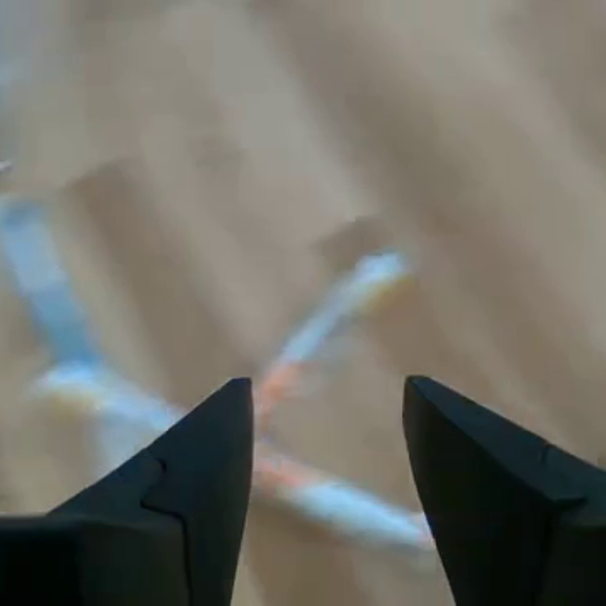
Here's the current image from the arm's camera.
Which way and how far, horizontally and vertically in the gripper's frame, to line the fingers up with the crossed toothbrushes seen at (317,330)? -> 0.4 cm to the right and 4.7 cm down
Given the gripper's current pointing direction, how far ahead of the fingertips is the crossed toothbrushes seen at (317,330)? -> 14.1 cm
